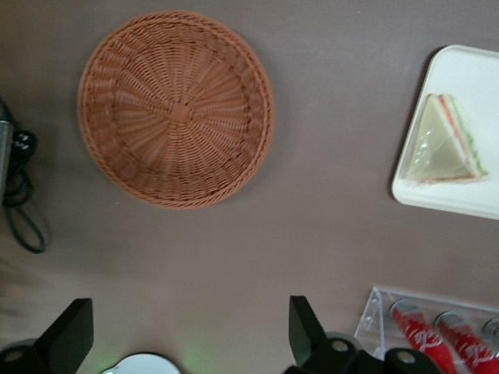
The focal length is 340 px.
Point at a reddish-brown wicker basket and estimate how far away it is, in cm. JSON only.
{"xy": [174, 107], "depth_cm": 54.6}
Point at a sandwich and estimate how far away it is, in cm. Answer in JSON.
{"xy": [450, 141], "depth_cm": 50.4}
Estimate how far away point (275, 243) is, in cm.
62.8
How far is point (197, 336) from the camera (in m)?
0.689
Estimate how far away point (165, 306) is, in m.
0.669
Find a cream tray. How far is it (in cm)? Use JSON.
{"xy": [483, 74], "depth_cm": 54.1}
